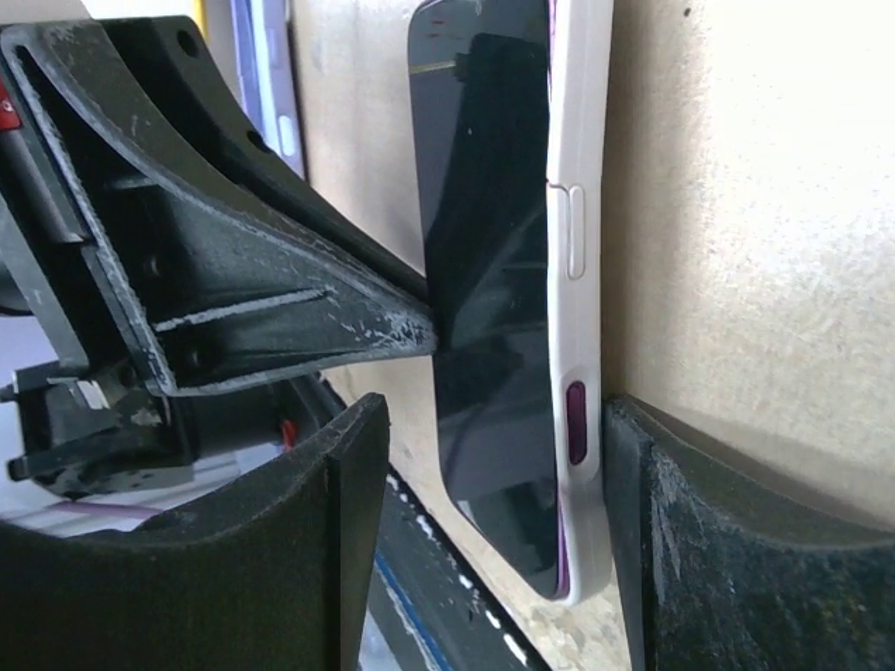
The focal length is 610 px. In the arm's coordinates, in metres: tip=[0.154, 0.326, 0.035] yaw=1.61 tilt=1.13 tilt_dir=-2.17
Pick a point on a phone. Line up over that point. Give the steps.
Phone: at (507, 51)
Where the gripper would land: (520, 399)
Offset right in the image ≈ -0.007 m
Offset up in the image ≈ 0.080 m
Image right, in the arm's axes = (cos(yaw), sin(yaw)) = (cos(1.61), sin(1.61)) = (-0.039, 0.999)
Image up, in the arm's axes = (-sin(yaw), cos(yaw)) = (-0.999, -0.039)
Move = offset right · image right + offset up · image up = -0.007 · (-0.039, 0.999) + 0.080 · (-0.999, -0.039) = (-0.080, -0.010) m
Target = tip + move = (0.154, 0.326) + (-0.080, -0.010) = (0.074, 0.316) m
Length of the move = √((-0.080)² + (-0.010)²) = 0.081 m
Lined up already (within 0.02 m)? 0.081 ≥ 0.02, so no
